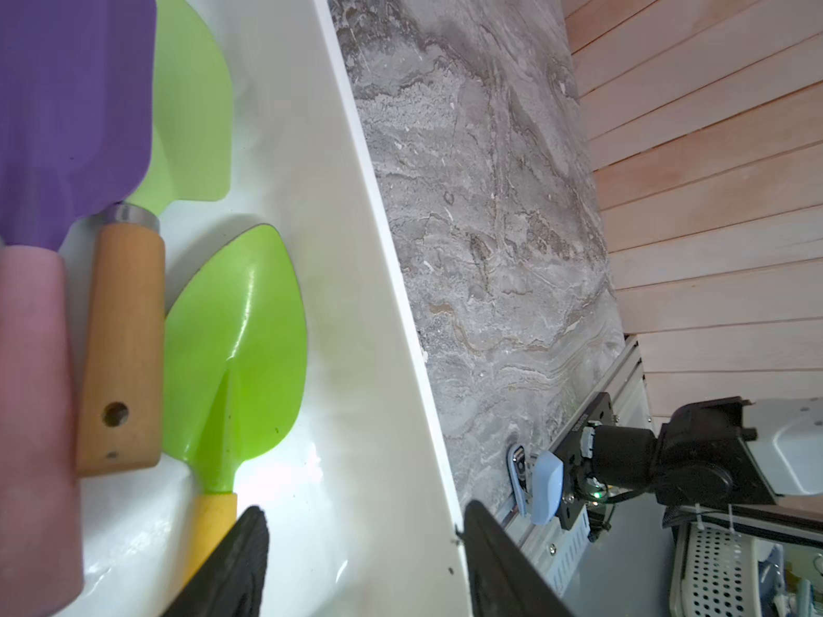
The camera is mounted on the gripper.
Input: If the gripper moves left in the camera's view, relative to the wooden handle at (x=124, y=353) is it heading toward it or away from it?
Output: Toward it
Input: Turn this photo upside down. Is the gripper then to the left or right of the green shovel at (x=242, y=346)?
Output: Left
